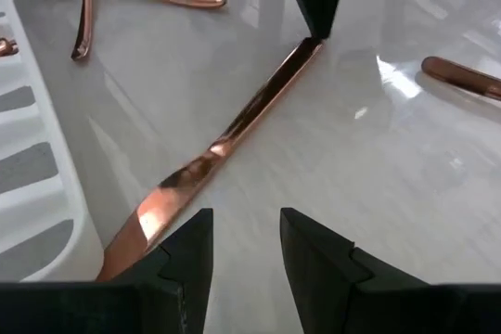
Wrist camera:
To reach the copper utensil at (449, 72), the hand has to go right.
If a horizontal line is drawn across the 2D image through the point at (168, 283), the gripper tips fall above it.
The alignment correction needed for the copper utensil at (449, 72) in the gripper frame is 12.9 centimeters to the right and 4.9 centimeters up.
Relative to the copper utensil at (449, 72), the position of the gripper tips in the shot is lower.
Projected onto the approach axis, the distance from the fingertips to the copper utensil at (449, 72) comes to 9.8 centimeters.
